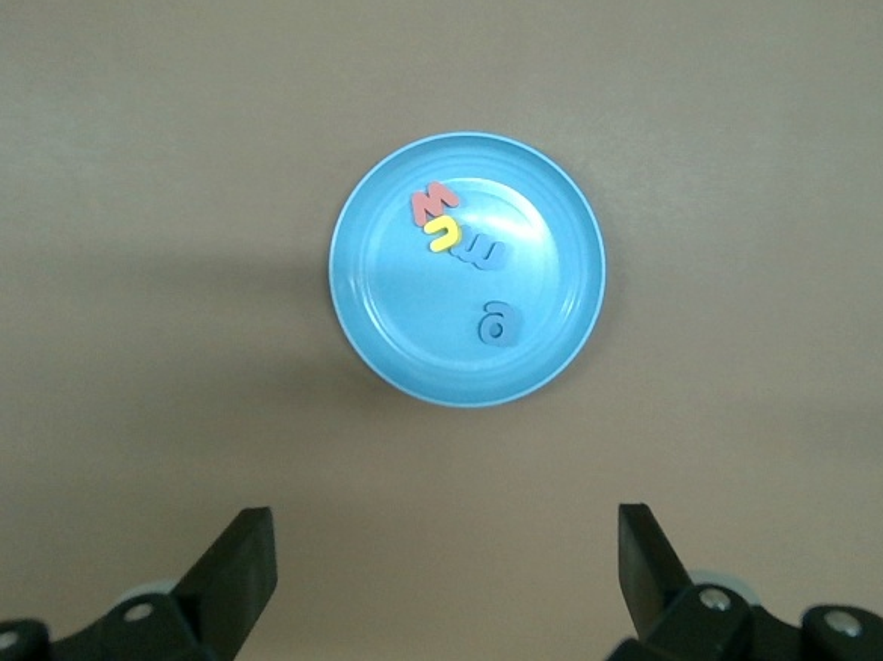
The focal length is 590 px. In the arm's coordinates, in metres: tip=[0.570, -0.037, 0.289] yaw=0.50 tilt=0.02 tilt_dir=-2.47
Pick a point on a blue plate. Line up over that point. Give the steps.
Blue plate: at (471, 322)
Where the gripper would land: (474, 335)
Gap right in the image ≈ -0.002 m
Gap up in the image ≈ 0.010 m
Image right, in the arm's axes = (cos(yaw), sin(yaw)) = (cos(0.50), sin(0.50)) = (0.878, 0.479)
Image up, in the arm's axes = (-sin(yaw), cos(yaw)) = (-0.479, 0.878)
Move = gap right × image right + gap up × image up = -0.002 × (0.878, 0.479) + 0.010 × (-0.479, 0.878) = (-0.007, 0.008) m
Goal = tip + move = (0.570, -0.037) + (-0.007, 0.008) = (0.563, -0.029) m
Distance to move = √((-0.007)² + 0.008²) = 0.011 m
Already lined up (within 0.02 m)? 0.011 < 0.02, so yes
